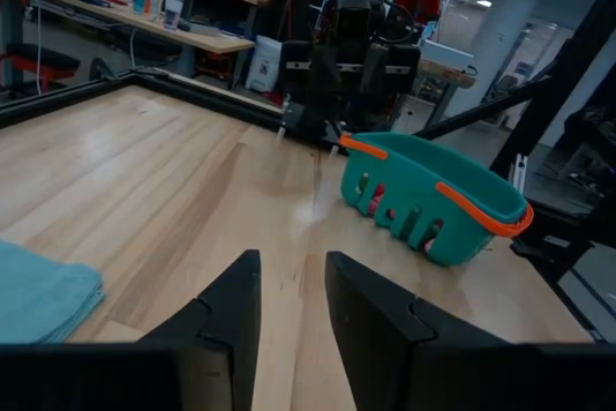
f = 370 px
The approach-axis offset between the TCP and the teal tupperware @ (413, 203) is 12.9 inches.
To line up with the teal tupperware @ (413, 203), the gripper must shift right.
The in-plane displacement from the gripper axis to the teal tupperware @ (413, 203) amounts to 6.9 inches right and 3.7 inches down.
